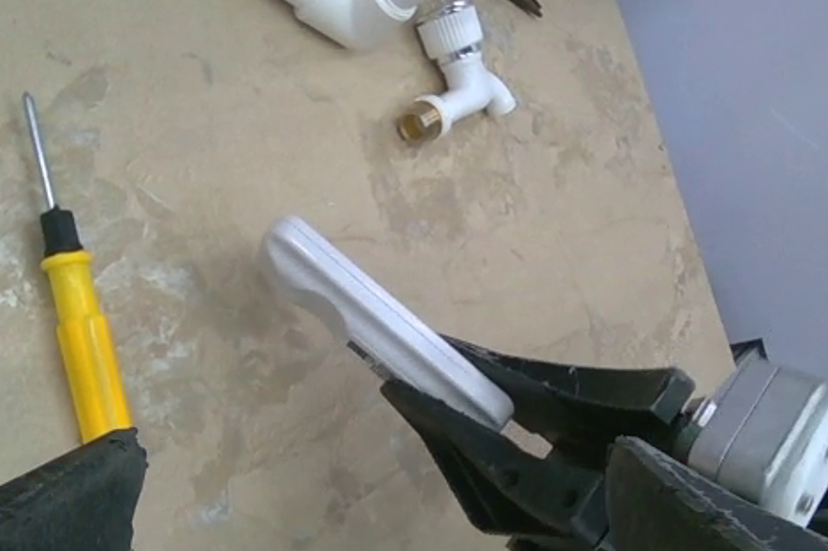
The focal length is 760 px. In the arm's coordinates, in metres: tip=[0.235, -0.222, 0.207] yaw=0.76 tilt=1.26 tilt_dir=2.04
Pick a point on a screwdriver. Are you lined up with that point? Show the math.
Screwdriver: pixel (83, 336)
Going straight down, the gripper lands at: (46, 503)
Gap right in the picture ≈ -0.001 m
Gap up in the picture ≈ 0.062 m
Picture right, in the arm's axes = (cos(yaw), sin(yaw)) = (cos(0.76), sin(0.76)) = (0.725, 0.689)
Picture up, in the arm's axes = (-sin(yaw), cos(yaw)) = (-0.689, 0.725)
Move = gap right * picture right + gap up * picture up = -0.001 * (0.725, 0.689) + 0.062 * (-0.689, 0.725) = (-0.043, 0.044) m
New position = tip + move = (0.235, -0.222) + (-0.043, 0.044) = (0.192, -0.178) m
Length of the move = sqrt((-0.043)^2 + 0.044^2) = 0.062 m
Lined up (within 0.02 m)? 0.062 >= 0.02, so no
